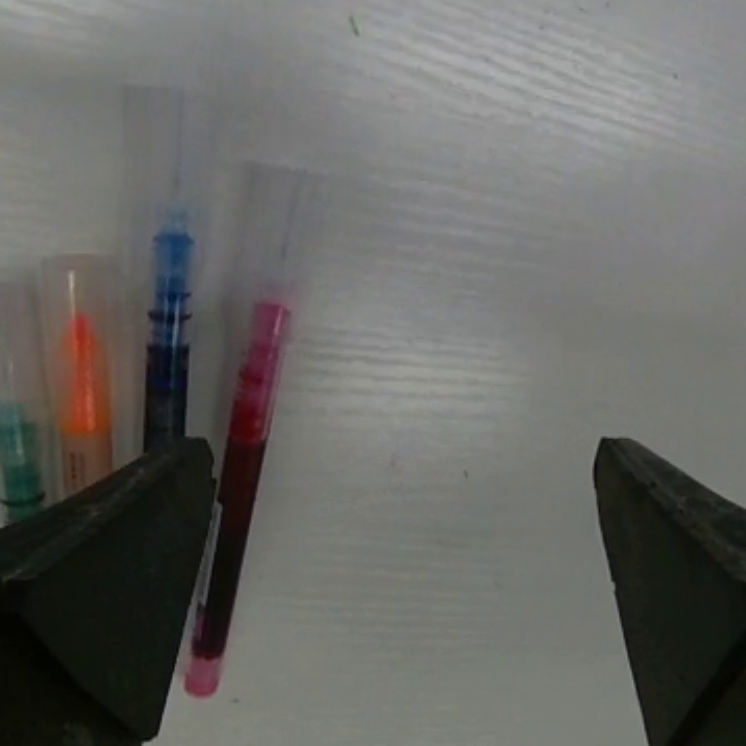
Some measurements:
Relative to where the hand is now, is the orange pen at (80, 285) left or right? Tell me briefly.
For the orange pen, it's left.

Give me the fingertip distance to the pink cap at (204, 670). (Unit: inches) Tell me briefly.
approx 4.2 inches

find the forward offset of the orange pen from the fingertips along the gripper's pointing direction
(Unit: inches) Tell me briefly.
1.7 inches ahead.

